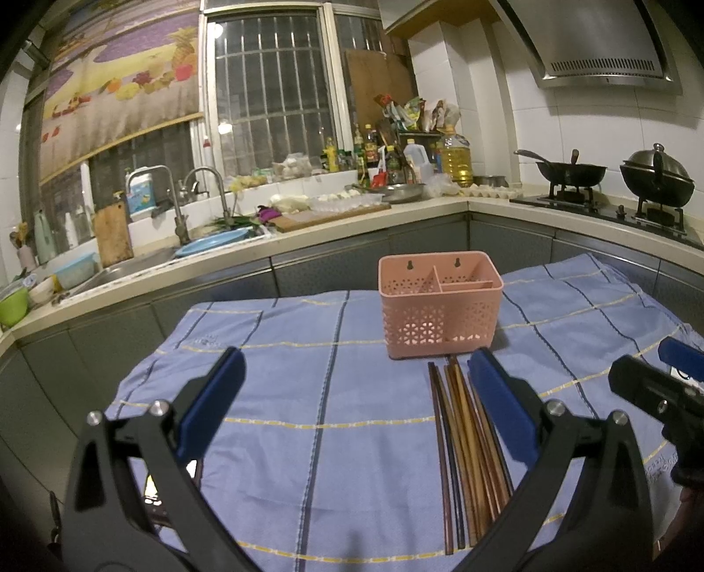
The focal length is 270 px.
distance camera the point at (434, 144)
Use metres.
1.23 metres, roughly.
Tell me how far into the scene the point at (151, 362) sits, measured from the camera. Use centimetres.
Its depth is about 37 centimetres.
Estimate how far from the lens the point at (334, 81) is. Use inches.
Around 46 inches.
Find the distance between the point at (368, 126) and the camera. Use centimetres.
I'd say 128 centimetres.
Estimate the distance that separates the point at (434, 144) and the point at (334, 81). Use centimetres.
roughly 64 centimetres
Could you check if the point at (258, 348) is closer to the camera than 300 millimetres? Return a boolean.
False
